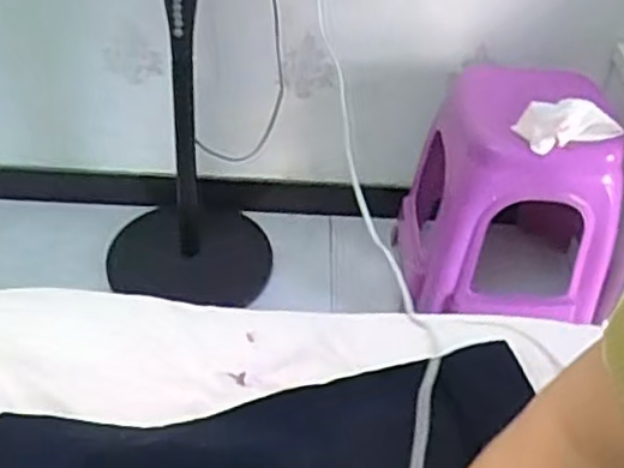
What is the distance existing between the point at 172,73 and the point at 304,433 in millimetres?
1043

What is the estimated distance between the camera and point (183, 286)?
1859 millimetres

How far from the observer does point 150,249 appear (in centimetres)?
183.1

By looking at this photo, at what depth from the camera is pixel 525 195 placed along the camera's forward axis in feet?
4.40

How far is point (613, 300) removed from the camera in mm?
1485

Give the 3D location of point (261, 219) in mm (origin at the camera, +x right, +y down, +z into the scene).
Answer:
(-122, -36, 1884)

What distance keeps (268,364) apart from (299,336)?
0.05m

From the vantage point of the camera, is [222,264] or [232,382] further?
[222,264]

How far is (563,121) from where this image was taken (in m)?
1.29

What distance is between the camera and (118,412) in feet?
2.24

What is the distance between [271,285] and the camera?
5.855 ft

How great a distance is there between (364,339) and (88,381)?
10.31 inches

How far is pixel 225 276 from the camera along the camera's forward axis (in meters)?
1.89

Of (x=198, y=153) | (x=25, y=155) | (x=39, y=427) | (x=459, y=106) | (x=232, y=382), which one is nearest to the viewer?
(x=39, y=427)

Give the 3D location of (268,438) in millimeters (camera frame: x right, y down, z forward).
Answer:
(-37, 173, 667)

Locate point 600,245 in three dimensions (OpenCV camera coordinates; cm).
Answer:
(52.7, 2.1, 142.1)

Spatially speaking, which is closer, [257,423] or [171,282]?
[257,423]

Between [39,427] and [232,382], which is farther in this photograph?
[232,382]

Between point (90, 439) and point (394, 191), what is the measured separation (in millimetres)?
1338

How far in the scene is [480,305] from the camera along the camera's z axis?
4.878 feet

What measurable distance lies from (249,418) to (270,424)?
20 mm

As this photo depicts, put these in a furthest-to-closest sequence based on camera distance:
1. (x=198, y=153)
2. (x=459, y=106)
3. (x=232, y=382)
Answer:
(x=198, y=153) → (x=459, y=106) → (x=232, y=382)

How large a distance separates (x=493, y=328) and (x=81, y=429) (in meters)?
0.40
